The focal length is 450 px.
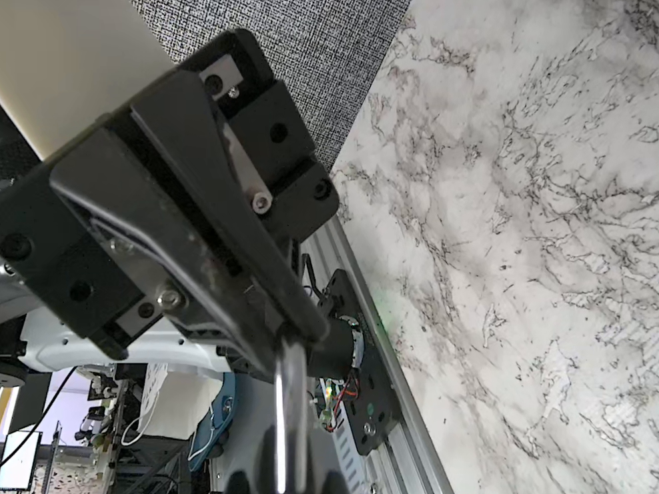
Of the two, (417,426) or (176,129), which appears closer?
(176,129)

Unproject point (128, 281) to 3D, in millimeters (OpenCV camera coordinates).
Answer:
(-66, 10, 141)

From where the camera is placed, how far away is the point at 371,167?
1.837 feet

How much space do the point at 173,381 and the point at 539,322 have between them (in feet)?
2.34

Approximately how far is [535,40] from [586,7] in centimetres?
4.1

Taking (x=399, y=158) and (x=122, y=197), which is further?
(x=399, y=158)

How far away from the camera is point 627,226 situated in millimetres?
275

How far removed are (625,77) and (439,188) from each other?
0.17 m

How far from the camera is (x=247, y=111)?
14.8cm

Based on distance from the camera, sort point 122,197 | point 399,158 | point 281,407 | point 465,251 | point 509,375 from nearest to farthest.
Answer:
point 281,407, point 122,197, point 509,375, point 465,251, point 399,158

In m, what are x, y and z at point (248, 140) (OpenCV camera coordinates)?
(-0.028, -0.034, 0.149)

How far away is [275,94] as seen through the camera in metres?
0.15

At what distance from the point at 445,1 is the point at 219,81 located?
427 millimetres

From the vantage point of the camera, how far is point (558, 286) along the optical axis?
0.31 metres

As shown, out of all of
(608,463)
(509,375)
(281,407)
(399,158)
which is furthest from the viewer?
(399,158)

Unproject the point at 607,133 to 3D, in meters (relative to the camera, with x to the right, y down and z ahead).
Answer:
(0.174, -0.068, 0.298)

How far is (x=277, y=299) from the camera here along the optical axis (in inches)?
3.17

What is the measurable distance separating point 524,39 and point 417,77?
14.4 centimetres

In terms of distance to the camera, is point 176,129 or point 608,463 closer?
point 176,129

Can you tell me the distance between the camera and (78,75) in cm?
12.3

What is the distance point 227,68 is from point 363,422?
0.38 metres

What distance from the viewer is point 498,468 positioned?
1.039 ft

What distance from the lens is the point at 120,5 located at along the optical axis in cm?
12.3
